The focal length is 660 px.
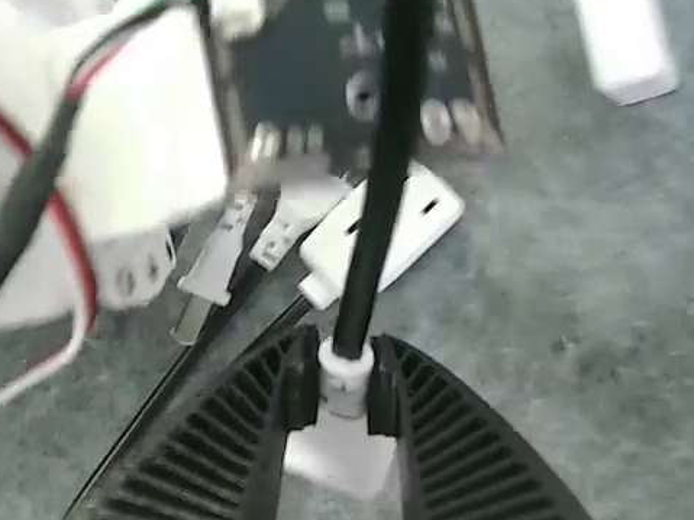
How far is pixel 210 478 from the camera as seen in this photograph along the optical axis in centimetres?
9.1

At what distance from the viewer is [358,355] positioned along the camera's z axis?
122mm

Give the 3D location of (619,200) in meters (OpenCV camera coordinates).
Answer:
(0.099, -0.022, 0.237)

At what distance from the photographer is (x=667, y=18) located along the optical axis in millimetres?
242

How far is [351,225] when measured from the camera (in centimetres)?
22.1

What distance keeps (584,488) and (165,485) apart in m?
0.182

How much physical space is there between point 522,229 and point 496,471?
157 millimetres

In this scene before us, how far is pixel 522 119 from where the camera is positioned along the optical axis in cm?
24.1

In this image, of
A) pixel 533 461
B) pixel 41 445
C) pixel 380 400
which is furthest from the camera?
pixel 41 445

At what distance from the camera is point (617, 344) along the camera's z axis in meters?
0.233

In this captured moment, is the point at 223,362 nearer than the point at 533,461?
No

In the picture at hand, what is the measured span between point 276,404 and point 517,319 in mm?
145

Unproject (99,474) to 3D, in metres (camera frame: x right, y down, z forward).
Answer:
(-0.081, 0.070, 0.222)

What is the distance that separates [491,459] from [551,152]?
0.169m

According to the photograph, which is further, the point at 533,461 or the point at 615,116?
the point at 615,116

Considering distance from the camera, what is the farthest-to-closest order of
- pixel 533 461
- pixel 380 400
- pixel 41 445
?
pixel 41 445 → pixel 380 400 → pixel 533 461

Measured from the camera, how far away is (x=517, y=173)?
240 millimetres

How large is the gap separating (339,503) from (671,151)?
0.174 meters

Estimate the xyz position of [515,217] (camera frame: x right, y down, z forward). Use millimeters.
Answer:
(61, -15, 238)

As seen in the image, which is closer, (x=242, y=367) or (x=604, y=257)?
(x=242, y=367)

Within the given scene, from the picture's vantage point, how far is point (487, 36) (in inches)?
9.58

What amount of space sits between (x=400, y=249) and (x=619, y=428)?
0.100 metres

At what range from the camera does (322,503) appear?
22.8 centimetres
